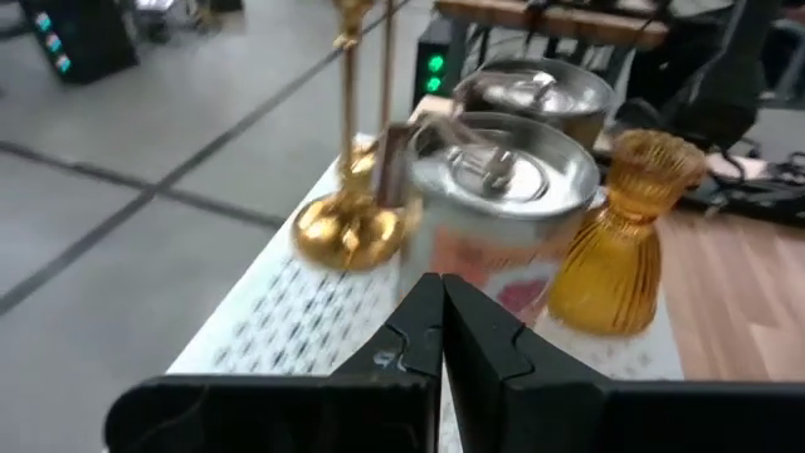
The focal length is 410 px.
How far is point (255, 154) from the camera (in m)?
2.065
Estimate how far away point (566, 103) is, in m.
0.217
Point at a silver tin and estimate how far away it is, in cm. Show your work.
Position in the image: (493, 233)
Opposite edges: (414, 196), (575, 231)
Apparent size = √((575 - 414)² + (231 - 196)²) = 165 px
Actual size ≈ 6.3 cm
Depth = focal length · actual size / apparent size = 410 · 6.3 / 165 = 15.7 cm
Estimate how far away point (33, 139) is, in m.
2.024
